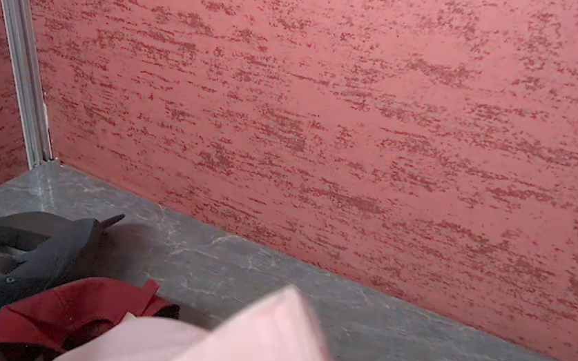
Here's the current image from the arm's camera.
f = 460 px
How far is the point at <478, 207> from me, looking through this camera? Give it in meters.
0.589 metres
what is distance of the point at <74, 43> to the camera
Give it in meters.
0.801 metres
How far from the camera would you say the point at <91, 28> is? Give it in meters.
0.769 metres
